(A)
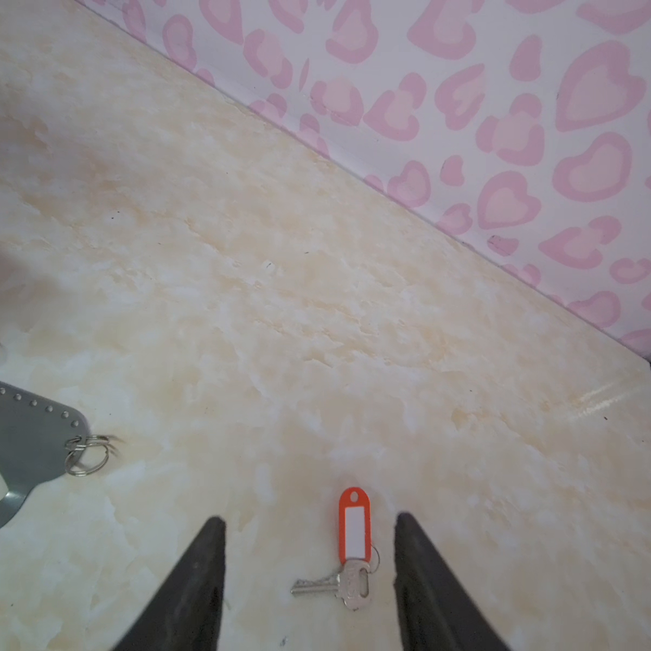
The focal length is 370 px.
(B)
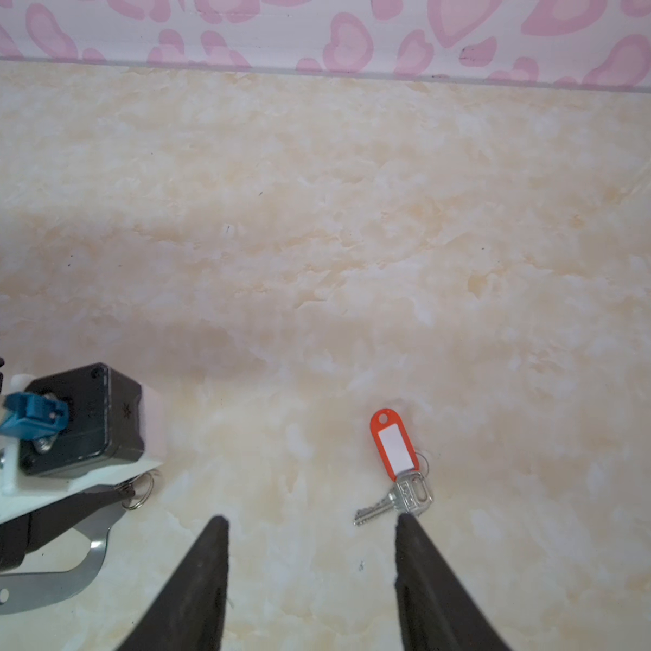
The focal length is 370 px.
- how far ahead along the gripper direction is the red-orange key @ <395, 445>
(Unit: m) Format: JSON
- {"estimate_m": 0.122}
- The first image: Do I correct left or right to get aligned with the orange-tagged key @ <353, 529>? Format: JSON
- {"estimate": "right"}
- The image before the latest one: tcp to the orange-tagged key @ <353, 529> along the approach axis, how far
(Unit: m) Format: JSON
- {"estimate_m": 0.098}
